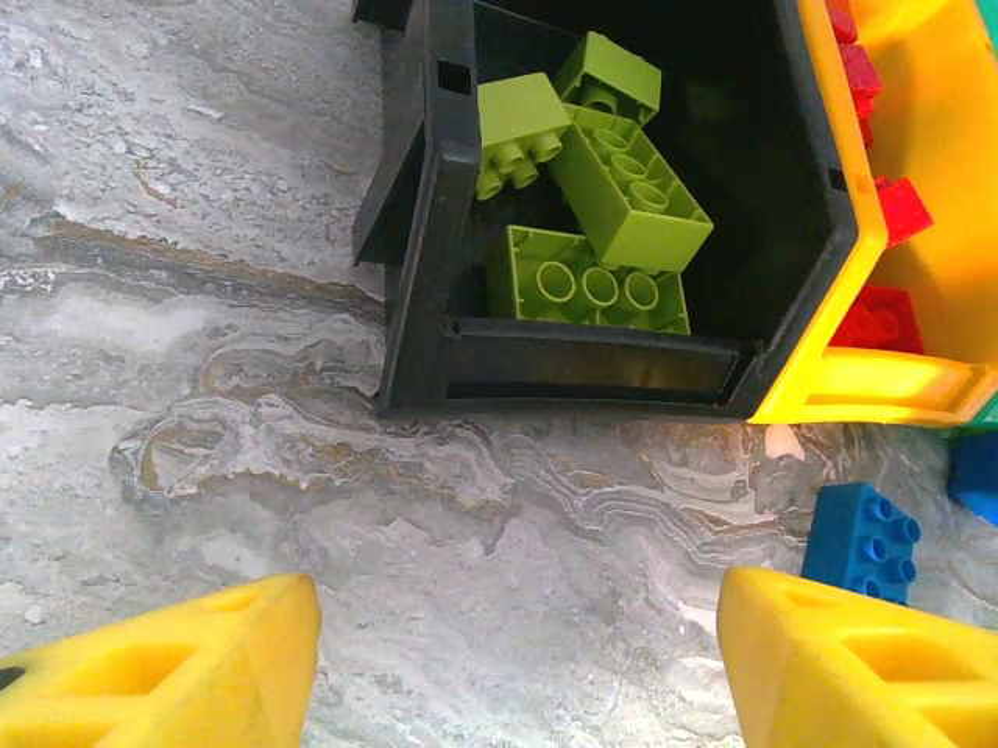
Which has the shorter real-world length, the small lime green lego near (604, 78) or the long lime green lego near (640, 217)?
(A) the long lime green lego (B) the small lime green lego
B
If the blue lego near (861, 544) stays put, which way does the small lime green lego near (604, 78) go to reach it, right or left?
(A) right (B) left
A
In the image, to move the blue lego near (861, 544) to the long lime green lego near (640, 217), is the direction down or up?
(A) down (B) up
B
What vertical direction in the picture is the blue lego near (861, 544) from the small lime green lego near (604, 78), up or down?
(A) up (B) down
B
Across the image, toward the blue lego near (861, 544), which way does the long lime green lego near (640, 217) need to go? Left or right?
(A) right (B) left
A
